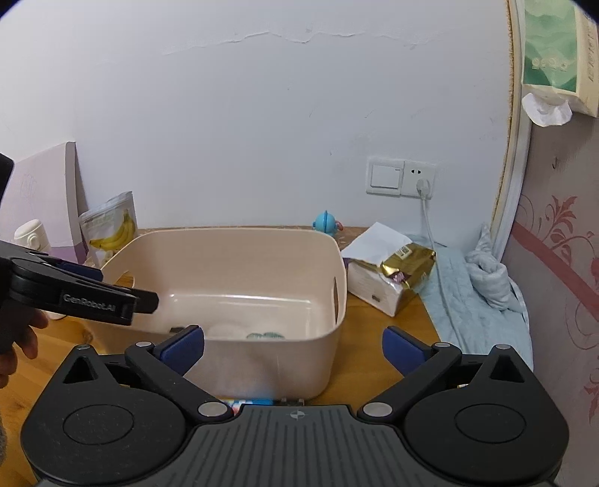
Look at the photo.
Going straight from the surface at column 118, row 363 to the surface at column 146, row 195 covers 69.4cm.
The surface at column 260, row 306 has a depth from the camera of 42.2cm.
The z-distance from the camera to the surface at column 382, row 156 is 59.2cm.
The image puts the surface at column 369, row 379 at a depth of 31.1cm.
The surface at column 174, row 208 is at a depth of 66.6cm.
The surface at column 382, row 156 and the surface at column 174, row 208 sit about 53.1cm from each other.
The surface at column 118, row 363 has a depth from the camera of 7.6cm.
